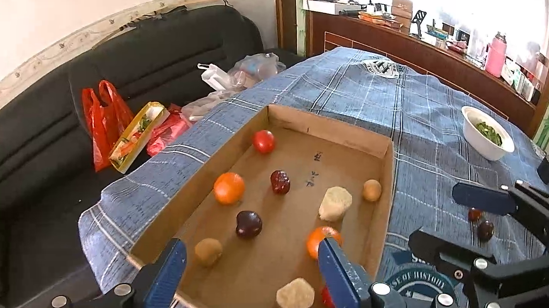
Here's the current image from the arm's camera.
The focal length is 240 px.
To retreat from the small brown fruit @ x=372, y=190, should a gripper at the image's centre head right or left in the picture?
Left
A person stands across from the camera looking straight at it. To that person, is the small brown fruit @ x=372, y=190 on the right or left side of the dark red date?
Left
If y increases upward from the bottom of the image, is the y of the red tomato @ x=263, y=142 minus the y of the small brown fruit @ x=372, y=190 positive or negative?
Positive
